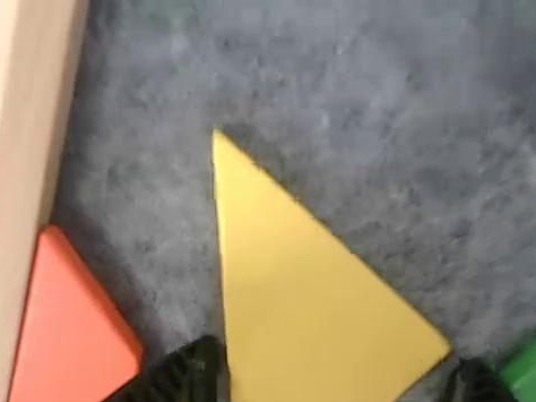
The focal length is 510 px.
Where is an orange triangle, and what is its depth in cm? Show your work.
Location: (79, 351)
Edge pixels: (19, 341), (139, 363)
Size in pixels = √((139 − 19)² + (363 − 341)²) = 122 px
Actual size ≈ 2.6 cm
Distance from the camera = focal length × actual size ÷ size in pixels = 510 × 2.6 ÷ 122 = 10.9 cm
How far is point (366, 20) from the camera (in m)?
0.100
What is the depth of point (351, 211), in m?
0.110
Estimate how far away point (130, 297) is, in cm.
11.6
